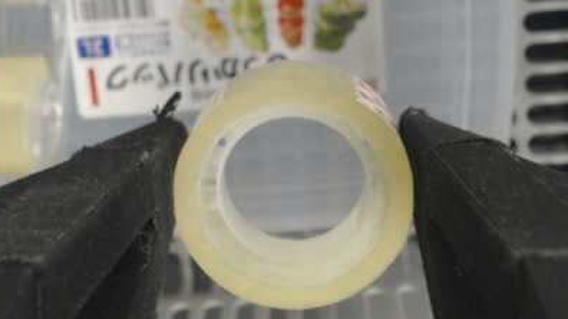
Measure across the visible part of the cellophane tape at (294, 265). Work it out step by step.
True size ≈ 3.8 cm
Edge pixels: (174, 185), (412, 185)
Apparent size = 412 - 174 = 238 px
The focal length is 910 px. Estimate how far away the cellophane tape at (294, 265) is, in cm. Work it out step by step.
Depth = focal length * true size / apparent size = 910 * 3.8 / 238 = 14.5 cm
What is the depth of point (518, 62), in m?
0.41
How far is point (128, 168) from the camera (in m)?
0.14
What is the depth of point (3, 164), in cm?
30.0
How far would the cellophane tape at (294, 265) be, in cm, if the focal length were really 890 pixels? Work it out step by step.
Depth = focal length * true size / apparent size = 890 * 3.8 / 238 = 14.2 cm
